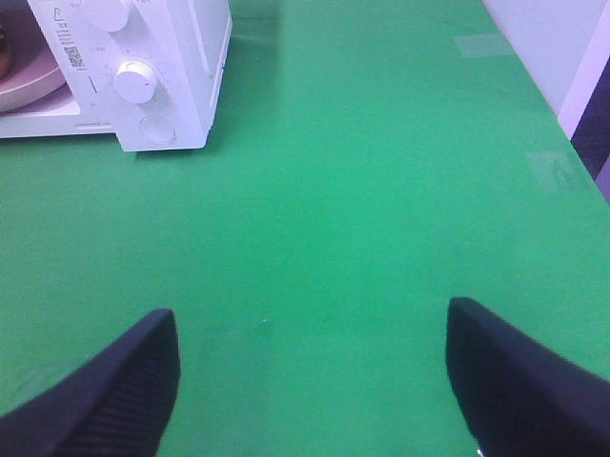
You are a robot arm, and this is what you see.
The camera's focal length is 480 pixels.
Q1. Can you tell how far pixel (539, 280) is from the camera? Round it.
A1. Roughly 41 centimeters.

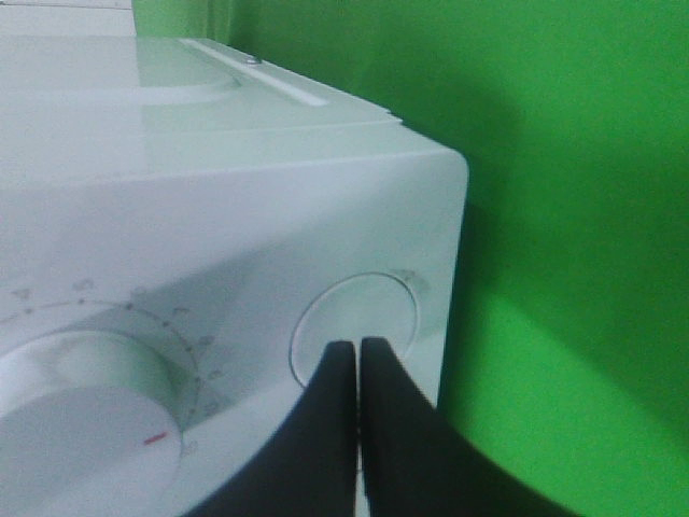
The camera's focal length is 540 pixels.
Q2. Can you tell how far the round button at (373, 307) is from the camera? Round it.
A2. Roughly 13 centimeters.

